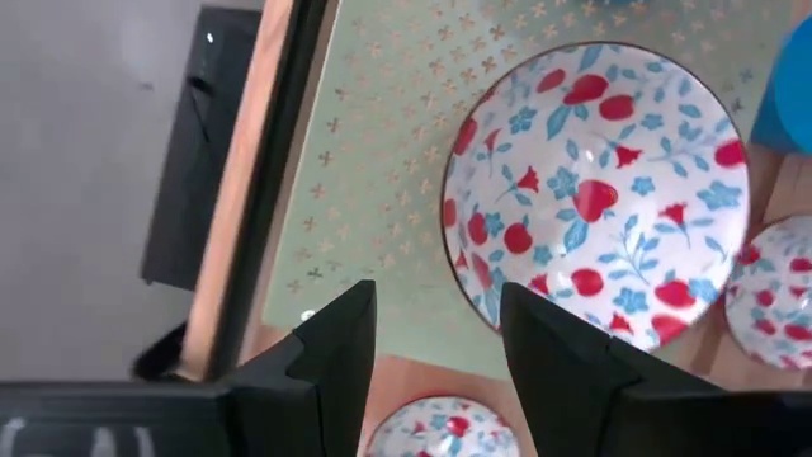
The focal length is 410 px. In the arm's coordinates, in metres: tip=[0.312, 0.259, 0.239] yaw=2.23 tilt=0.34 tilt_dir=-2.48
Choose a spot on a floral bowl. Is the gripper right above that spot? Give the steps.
Floral bowl: at (768, 310)
Spot straight below the gripper: (430, 268)
Gap right in the image ≈ 0.297 m
Gap up in the image ≈ -0.052 m
Image right, in the arm's axes = (cos(yaw), sin(yaw)) = (cos(2.23), sin(2.23)) = (-0.612, 0.790)
Image up, in the arm's axes = (-sin(yaw), cos(yaw)) = (-0.790, -0.612)
Move = gap right × image right + gap up × image up = 0.297 × (-0.612, 0.790) + (-0.052) × (-0.790, -0.612) = (-0.141, 0.266) m
Goal = tip + move = (0.312, 0.259) + (-0.141, 0.266) = (0.171, 0.525) m
Distance to move = √((-0.141)² + 0.266²) = 0.301 m
Lined up (within 0.02 m)? 0.301 ≥ 0.02, so no
